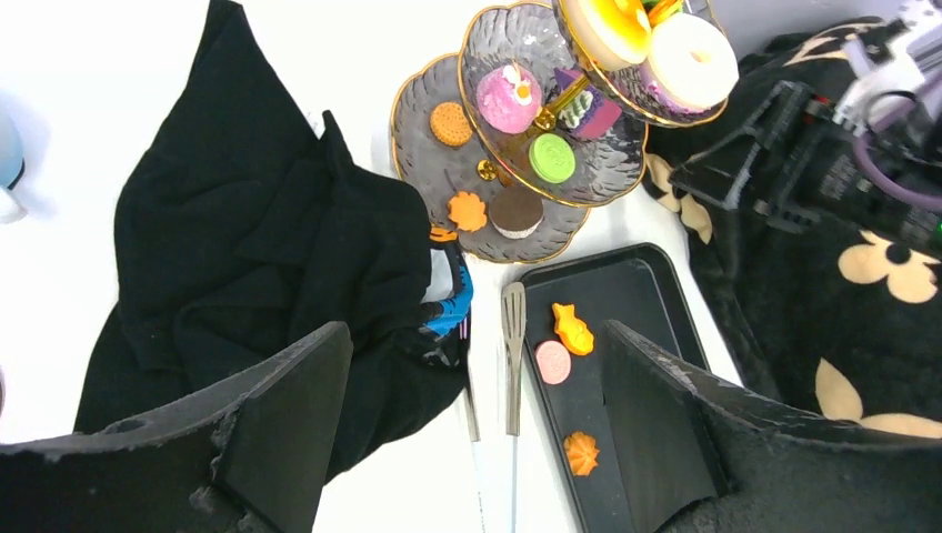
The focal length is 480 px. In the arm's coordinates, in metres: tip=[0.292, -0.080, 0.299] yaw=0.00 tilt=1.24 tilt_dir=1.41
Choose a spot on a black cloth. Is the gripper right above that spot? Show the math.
Black cloth: at (272, 239)
Where the gripper would land: (324, 391)
Error right in the image ≈ -0.056 m
Error up in the image ≈ 0.109 m
Image right, in the arm's axes = (cos(yaw), sin(yaw)) = (cos(0.00), sin(0.00)) = (1.000, 0.000)
Image up, in the arm's axes = (-sin(yaw), cos(yaw)) = (0.000, 1.000)
Move = error right · image right + error up · image up = -0.056 · (1.000, 0.000) + 0.109 · (0.000, 1.000) = (-0.056, 0.109) m
Target = tip + move = (0.292, -0.080) + (-0.056, 0.109) = (0.236, 0.029) m
Distance to move = √((-0.056)² + 0.109²) = 0.123 m
Lined up (within 0.02 m)? 0.123 ≥ 0.02, so no
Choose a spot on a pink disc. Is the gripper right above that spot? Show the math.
Pink disc: at (554, 361)
Where the gripper would land: (324, 391)
Error right in the image ≈ 0.228 m
Error up in the image ≈ 0.036 m
Image right, in the arm's axes = (cos(yaw), sin(yaw)) = (cos(0.00), sin(0.00)) = (1.000, 0.000)
Image up, in the arm's axes = (-sin(yaw), cos(yaw)) = (0.000, 1.000)
Move = error right · image right + error up · image up = 0.228 · (1.000, 0.000) + 0.036 · (0.000, 1.000) = (0.228, 0.036) m
Target = tip + move = (0.292, -0.080) + (0.228, 0.036) = (0.520, -0.044) m
Distance to move = √(0.228² + 0.036²) = 0.231 m
Lined up (within 0.02 m)? 0.231 ≥ 0.02, so no
